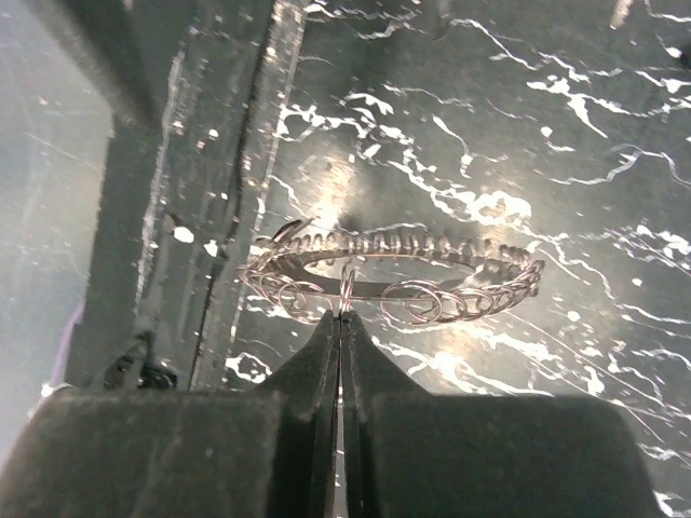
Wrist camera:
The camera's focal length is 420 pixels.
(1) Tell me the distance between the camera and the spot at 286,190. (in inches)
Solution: 13.6
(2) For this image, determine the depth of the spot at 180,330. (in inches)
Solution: 15.2
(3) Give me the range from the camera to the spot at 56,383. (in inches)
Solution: 16.5
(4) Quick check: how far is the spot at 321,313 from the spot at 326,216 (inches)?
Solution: 3.1
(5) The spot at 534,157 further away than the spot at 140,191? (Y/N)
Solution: N.
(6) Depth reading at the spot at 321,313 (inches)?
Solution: 13.7
